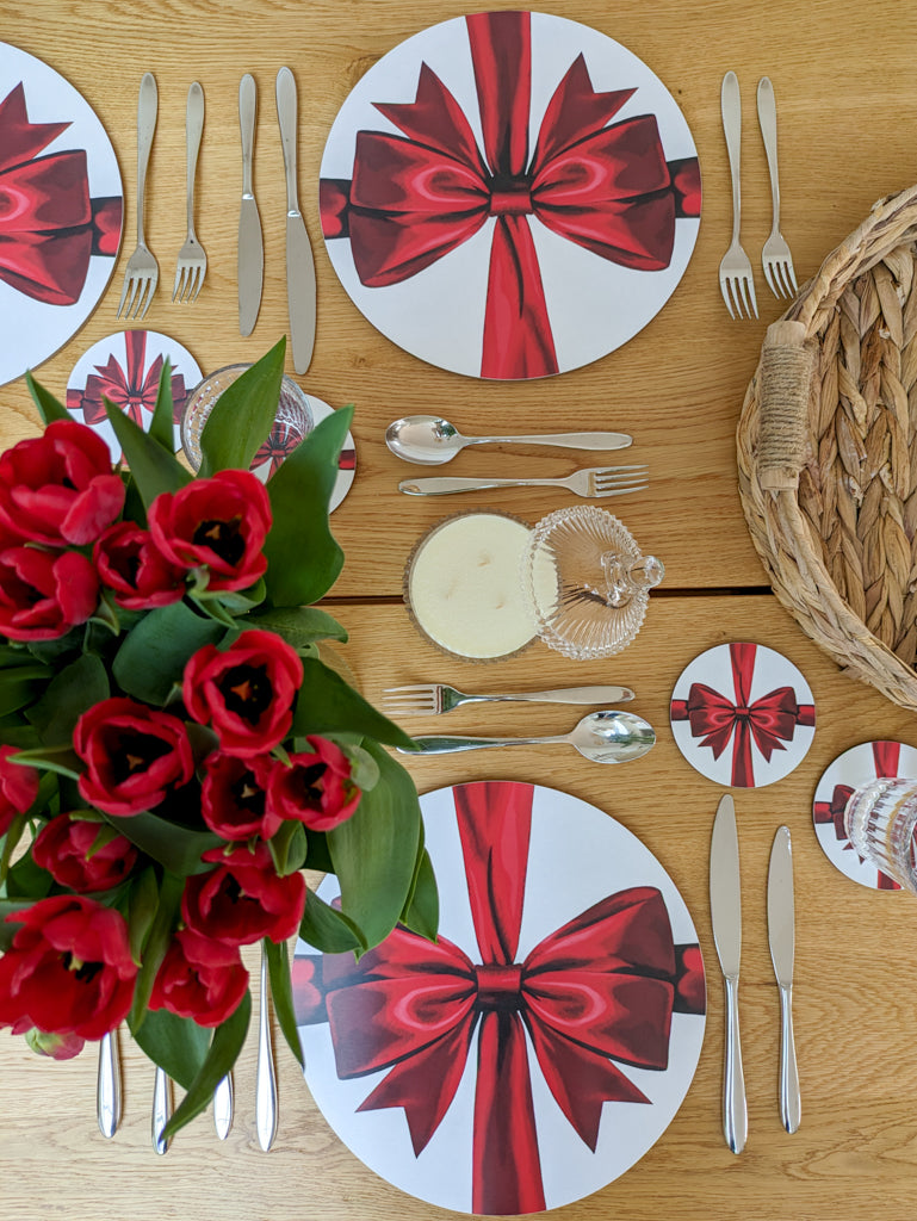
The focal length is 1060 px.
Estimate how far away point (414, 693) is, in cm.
73.3
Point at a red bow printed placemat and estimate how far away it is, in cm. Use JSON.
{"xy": [513, 1009], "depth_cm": 72.7}
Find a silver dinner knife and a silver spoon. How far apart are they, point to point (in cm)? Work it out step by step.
Silver dinner knife: at (727, 965), depth ≈ 72.6 cm
Silver spoon: at (583, 738), depth ≈ 73.1 cm
Difference across the image ≈ 18.4 cm
Depth difference = 73.1 - 72.6 = 0.5 cm
Total distance = √(difference across the image² + depth difference²) = √(18.4² + 0.5²) = 18.4 cm
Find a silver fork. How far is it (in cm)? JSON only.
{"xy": [574, 481], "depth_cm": 74.5}
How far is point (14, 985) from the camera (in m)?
0.413
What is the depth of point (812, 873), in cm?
73.8
